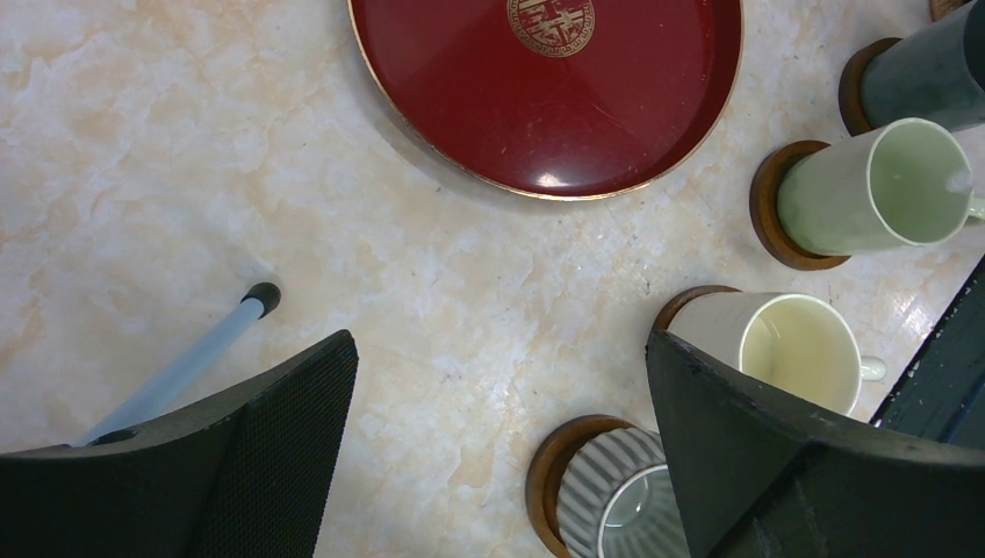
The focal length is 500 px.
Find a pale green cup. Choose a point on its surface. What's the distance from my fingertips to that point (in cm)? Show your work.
Where the fingertips would meet: at (500, 344), depth: about 14.9 cm
Pale green cup: at (897, 197), depth: about 37.4 cm
Forward = object depth - fingertip depth = 37.4 - 14.9 = 22.5 cm
Right of the fingertips: about 29.9 cm
Down from the fingertips: about -8.1 cm
Distance = sqrt(forward^2 + right^2 + down^2) = sqrt(22.5^2 + 29.9^2 + (-8.1)^2) = 38.3 cm
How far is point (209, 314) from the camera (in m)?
0.330
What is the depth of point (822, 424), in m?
0.080
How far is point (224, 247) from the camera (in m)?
0.334
